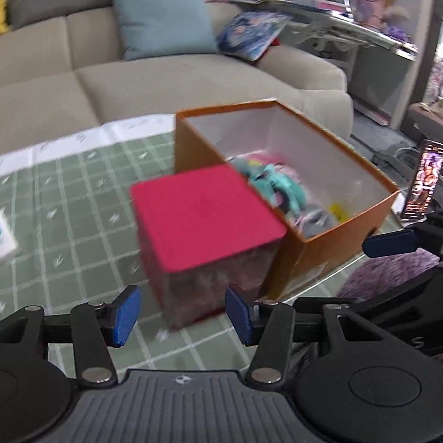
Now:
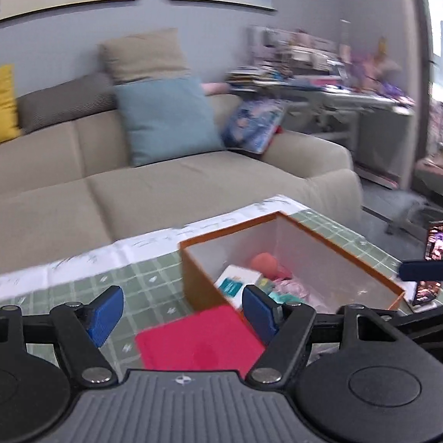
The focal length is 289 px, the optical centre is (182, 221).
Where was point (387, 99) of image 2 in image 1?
[390, 39]
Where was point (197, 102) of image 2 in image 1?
[195, 5]
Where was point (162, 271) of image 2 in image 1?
[152, 149]
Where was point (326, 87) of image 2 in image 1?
[331, 11]
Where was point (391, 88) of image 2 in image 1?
[397, 31]
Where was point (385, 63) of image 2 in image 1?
[395, 8]
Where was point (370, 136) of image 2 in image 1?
[367, 71]
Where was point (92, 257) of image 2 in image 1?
[79, 137]
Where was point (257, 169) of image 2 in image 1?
[252, 74]
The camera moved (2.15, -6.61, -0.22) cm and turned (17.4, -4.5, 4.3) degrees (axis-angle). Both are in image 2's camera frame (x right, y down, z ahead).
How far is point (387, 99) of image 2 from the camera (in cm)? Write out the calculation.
Same point in image 1: (390, 39)
Lens distortion: too large to triangulate
Depth by eye ≈ 123.1 cm
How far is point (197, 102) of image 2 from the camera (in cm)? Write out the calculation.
Same point in image 1: (195, 5)
Lens distortion: too large to triangulate
Depth by eye ≈ 127.6 cm
